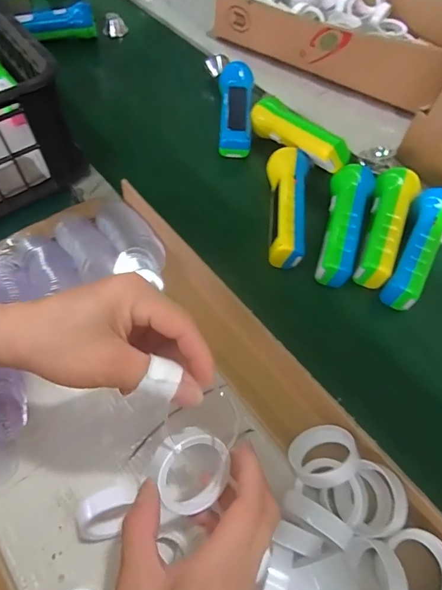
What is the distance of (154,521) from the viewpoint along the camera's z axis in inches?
8.58

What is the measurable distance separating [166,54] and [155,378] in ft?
2.258

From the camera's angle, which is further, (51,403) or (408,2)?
(408,2)

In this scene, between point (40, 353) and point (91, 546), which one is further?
point (91, 546)

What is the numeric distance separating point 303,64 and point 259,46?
86 mm

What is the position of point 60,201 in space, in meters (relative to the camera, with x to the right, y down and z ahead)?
(-0.208, -0.119, 0.489)

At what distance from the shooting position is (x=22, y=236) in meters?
0.426

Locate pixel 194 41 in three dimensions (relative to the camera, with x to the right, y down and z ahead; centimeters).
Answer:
(-5.0, -45.2, 69.9)

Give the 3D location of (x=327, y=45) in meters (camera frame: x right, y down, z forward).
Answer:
(0.159, -0.378, 0.604)

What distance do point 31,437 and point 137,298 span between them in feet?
0.757

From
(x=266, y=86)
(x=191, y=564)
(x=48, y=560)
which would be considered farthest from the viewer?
(x=266, y=86)

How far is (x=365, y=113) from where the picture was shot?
23.74 inches

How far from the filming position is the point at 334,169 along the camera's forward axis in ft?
1.590

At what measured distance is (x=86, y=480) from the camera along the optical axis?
0.328 meters

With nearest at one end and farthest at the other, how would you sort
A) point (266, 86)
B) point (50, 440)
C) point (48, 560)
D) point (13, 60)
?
1. point (48, 560)
2. point (50, 440)
3. point (13, 60)
4. point (266, 86)

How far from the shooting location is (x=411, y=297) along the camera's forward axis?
411 mm

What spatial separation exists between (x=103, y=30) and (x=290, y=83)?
1.174 ft

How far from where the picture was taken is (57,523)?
0.310 m

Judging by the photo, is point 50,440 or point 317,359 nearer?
point 50,440

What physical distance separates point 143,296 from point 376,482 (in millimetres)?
265

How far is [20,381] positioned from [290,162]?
1.278ft

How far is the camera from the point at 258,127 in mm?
547

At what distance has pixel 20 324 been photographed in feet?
0.657
